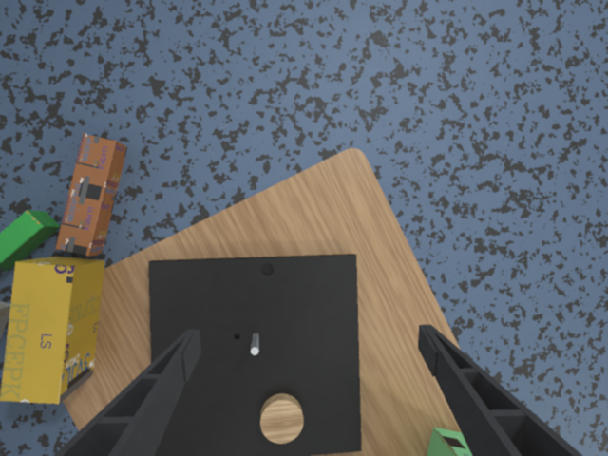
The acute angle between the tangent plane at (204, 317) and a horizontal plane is 0 degrees.
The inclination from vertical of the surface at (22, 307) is 90 degrees.
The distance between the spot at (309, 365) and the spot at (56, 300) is 23.4cm.
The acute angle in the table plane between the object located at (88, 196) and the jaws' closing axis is 76 degrees.
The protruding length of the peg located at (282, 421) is 1.5cm.
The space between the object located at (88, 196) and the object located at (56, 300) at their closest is 0.6cm.
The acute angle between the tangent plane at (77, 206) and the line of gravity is 90 degrees.
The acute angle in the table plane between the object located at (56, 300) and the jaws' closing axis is 83 degrees.
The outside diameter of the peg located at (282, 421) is 4.2cm.
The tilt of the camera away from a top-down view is 6 degrees.
